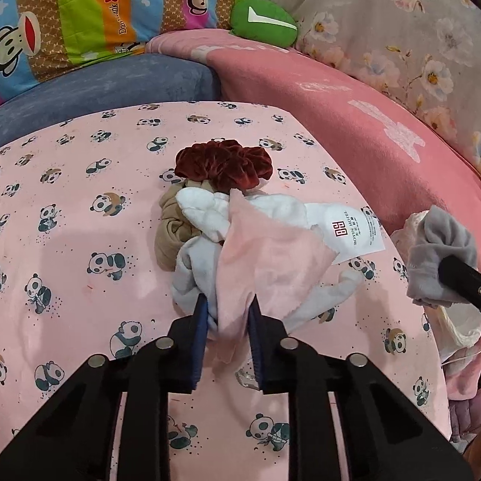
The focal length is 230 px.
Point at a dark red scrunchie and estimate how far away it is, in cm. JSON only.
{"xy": [228, 164], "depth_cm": 16.8}
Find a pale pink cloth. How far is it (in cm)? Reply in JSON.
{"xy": [272, 259], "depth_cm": 13.5}
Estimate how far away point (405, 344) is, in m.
0.16
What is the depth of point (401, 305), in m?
0.19
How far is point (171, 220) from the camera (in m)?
0.15
